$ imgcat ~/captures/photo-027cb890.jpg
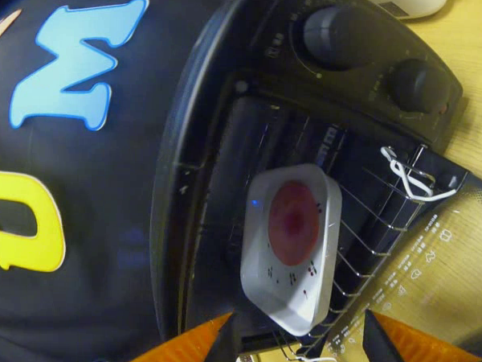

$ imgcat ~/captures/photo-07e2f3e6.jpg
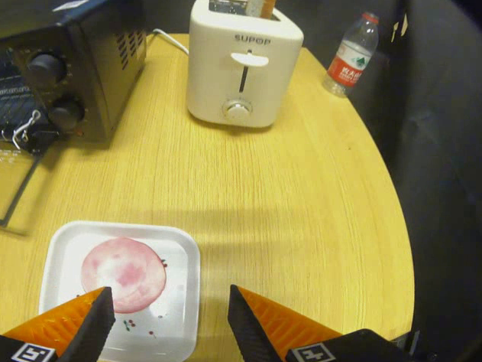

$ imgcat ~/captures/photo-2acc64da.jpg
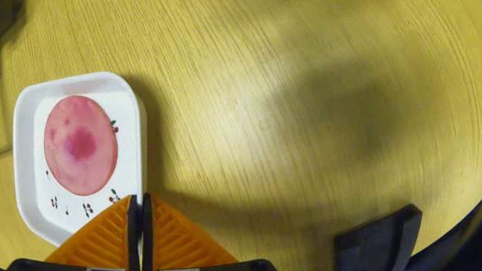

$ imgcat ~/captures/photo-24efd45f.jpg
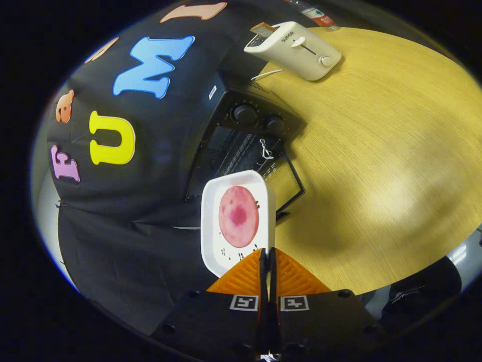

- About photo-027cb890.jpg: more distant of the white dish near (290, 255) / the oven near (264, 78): The white dish
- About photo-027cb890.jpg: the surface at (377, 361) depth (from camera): 81 mm
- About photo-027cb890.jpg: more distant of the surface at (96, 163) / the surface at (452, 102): The surface at (96, 163)
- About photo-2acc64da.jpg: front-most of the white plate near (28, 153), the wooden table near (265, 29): The wooden table
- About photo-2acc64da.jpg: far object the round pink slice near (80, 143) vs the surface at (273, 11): The round pink slice near (80, 143)
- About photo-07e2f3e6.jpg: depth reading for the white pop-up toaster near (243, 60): 227 mm
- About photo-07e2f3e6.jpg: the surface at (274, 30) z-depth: 207 mm
